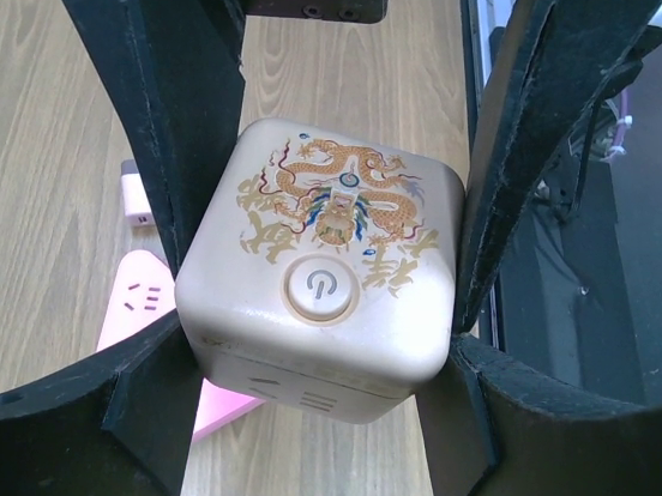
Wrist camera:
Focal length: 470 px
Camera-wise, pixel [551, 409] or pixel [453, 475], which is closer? pixel [551, 409]
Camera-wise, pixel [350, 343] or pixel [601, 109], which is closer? pixel [350, 343]
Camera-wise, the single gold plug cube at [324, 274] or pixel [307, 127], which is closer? the single gold plug cube at [324, 274]
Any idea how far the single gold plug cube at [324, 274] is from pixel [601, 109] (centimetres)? 50.2 centimeters
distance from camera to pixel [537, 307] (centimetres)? 39.5 centimeters
